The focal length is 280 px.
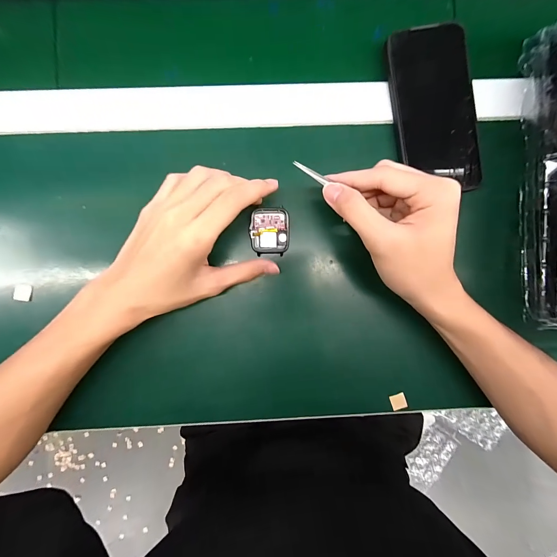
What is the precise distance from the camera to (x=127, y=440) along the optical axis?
40.19 inches

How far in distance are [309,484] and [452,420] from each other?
30.85 inches

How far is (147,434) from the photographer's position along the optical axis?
3.397 feet

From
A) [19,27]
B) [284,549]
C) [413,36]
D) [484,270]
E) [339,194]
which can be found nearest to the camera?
[339,194]

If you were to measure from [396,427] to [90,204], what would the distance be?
3.860ft

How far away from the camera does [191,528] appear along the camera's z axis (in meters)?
0.385

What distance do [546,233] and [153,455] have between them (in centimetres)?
127.2

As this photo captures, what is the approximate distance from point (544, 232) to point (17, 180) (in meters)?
1.155

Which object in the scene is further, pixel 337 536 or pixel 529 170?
pixel 337 536

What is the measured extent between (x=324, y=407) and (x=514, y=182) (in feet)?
1.078

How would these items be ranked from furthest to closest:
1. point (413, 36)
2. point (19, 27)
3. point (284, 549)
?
point (19, 27) > point (284, 549) > point (413, 36)

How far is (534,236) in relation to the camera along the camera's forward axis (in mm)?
268

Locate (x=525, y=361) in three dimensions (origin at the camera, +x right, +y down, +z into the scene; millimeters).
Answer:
(210, 71, 235)

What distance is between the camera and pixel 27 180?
2.688ft

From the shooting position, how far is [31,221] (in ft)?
2.771

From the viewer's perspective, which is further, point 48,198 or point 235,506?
point 48,198

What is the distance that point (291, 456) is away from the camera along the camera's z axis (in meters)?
0.466

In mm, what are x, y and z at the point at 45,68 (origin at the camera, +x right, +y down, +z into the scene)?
(-638, -575, 757)

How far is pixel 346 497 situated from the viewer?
43.8 cm

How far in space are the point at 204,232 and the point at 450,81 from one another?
0.292 m

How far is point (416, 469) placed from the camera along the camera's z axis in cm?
98.5

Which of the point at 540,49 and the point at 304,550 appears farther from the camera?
the point at 304,550

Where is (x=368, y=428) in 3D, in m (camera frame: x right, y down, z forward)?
(0.153, 0.255, 0.471)
